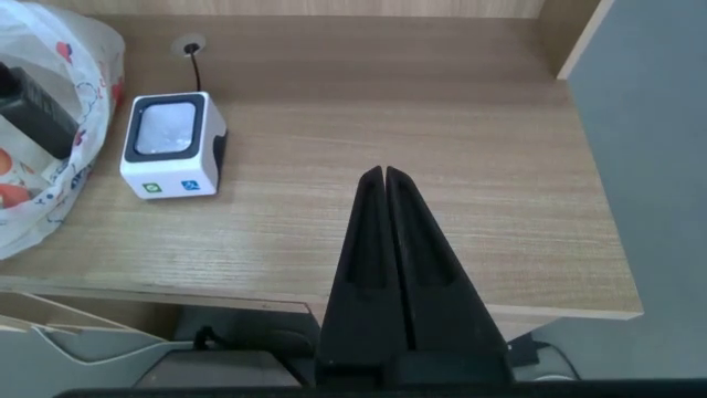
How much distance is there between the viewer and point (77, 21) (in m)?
0.472

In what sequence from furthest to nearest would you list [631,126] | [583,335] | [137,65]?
[631,126] > [583,335] > [137,65]

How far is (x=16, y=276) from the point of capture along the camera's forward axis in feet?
1.255

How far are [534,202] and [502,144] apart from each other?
8.7cm

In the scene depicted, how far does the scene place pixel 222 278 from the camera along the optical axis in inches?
14.85

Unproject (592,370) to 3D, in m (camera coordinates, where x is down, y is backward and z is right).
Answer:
(0.472, -0.968, 0.652)

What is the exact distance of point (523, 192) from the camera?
43.0 cm

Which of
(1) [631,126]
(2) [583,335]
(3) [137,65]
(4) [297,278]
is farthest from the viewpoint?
(1) [631,126]

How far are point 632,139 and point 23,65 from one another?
1766 millimetres

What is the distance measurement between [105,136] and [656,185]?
161.3cm

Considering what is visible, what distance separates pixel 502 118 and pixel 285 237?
324mm

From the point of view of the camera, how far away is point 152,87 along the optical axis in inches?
20.39

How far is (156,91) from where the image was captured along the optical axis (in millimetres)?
514

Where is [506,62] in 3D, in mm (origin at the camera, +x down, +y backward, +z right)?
(-201, -535, 230)

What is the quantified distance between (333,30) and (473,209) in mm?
369

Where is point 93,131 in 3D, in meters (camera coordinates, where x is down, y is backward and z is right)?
(-0.080, -0.436, -0.316)

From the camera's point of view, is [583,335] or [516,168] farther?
[583,335]

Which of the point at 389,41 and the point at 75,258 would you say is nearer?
the point at 75,258

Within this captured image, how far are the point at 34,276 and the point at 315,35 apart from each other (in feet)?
1.582

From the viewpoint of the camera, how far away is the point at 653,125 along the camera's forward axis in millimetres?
1407

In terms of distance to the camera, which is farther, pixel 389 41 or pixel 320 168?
pixel 389 41

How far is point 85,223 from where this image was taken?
0.407 m

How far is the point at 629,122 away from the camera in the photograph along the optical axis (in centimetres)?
141.5
